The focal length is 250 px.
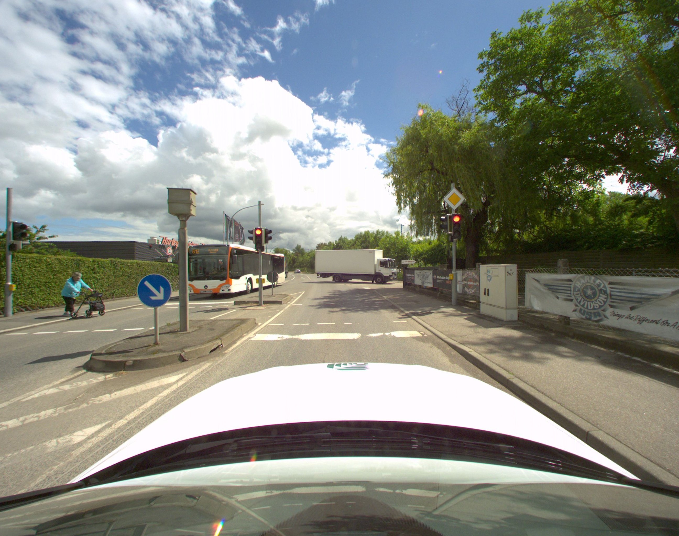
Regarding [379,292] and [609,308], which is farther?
[379,292]

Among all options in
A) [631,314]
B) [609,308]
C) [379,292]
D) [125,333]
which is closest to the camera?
[631,314]

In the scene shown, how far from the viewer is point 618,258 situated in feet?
41.5

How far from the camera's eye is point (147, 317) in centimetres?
824

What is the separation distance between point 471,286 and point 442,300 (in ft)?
6.43

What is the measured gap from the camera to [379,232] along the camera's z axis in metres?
41.2

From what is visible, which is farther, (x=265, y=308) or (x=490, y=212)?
(x=490, y=212)

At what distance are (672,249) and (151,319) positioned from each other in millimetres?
20631

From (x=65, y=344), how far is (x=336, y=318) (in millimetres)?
6121

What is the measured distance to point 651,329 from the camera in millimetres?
3557

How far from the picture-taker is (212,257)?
13.8m

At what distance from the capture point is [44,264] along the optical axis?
31.5 ft

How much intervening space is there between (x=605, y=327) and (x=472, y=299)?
12.6 feet

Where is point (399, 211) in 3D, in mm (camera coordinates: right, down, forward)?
(3425, -3408, 15861)

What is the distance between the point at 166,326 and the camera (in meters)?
6.15

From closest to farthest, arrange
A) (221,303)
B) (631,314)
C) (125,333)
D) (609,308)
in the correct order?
1. (631,314)
2. (609,308)
3. (125,333)
4. (221,303)

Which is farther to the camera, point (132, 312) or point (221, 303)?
point (221, 303)

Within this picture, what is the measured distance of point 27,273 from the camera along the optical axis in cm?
906

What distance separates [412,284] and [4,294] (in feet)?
55.7

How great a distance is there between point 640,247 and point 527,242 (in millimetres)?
6395

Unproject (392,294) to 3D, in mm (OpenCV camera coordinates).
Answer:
(2588, 1445, 13554)

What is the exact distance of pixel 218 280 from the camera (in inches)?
529

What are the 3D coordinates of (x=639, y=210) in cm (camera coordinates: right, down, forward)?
(1498, -282, 1287)
